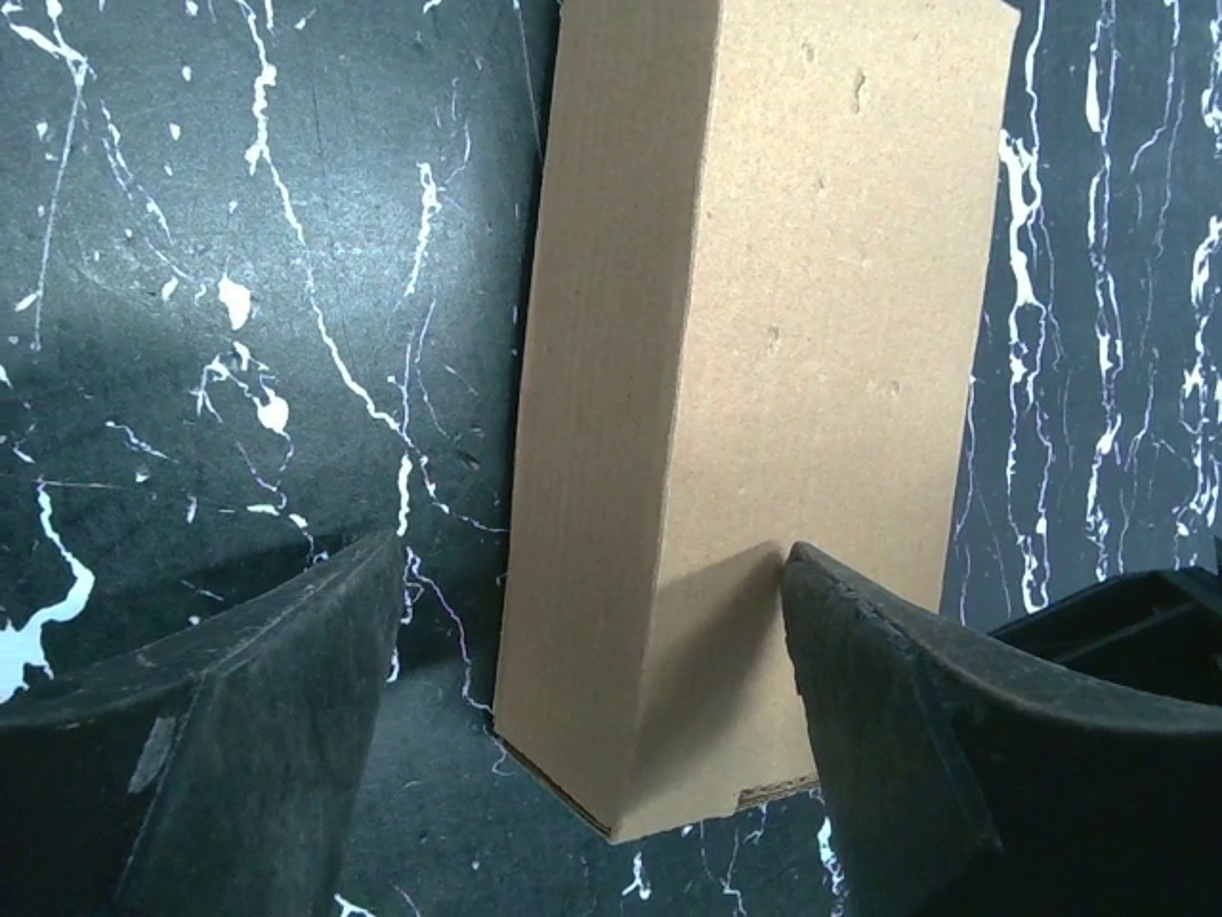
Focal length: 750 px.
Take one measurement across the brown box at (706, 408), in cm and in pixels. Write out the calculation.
Actual size ≈ 10.3 cm
Edges: (521, 387), (959, 438)
Size in pixels = √((959 - 521)² + (438 - 387)²) = 441 px
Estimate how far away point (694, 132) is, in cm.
12.8
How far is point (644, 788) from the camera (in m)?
0.139
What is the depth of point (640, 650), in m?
0.135
